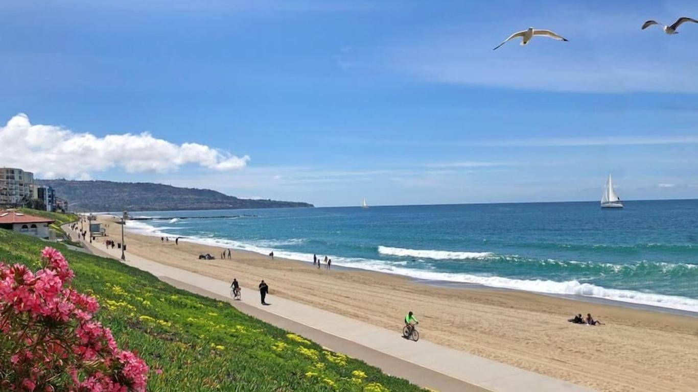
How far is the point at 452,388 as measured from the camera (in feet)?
40.1

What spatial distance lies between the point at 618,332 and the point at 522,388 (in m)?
10.9

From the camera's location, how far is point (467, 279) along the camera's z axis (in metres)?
37.9

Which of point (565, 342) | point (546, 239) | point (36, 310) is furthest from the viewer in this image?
point (546, 239)

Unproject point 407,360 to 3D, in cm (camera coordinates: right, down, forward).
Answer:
(166, 467, 1465)

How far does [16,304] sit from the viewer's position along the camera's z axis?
8.70 feet

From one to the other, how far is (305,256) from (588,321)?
36857 mm

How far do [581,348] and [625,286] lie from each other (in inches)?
725

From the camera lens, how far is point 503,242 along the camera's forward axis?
219ft

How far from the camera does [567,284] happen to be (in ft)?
112

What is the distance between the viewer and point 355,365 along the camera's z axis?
38.2 ft

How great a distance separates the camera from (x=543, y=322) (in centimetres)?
2303

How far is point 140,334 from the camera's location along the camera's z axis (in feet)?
25.2

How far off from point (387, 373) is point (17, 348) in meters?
10.8

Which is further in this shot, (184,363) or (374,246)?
(374,246)

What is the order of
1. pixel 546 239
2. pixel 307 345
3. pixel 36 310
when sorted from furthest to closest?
pixel 546 239 → pixel 307 345 → pixel 36 310

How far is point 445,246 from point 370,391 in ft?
183

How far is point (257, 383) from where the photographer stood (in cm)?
650

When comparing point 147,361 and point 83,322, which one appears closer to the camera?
point 83,322

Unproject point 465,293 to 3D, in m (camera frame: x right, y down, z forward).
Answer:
(7.14, 5.98, 31.72)

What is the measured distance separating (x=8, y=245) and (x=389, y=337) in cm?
1319

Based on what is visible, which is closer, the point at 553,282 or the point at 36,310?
the point at 36,310

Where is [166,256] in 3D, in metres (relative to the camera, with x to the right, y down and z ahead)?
(-18.45, 6.12, 52.19)
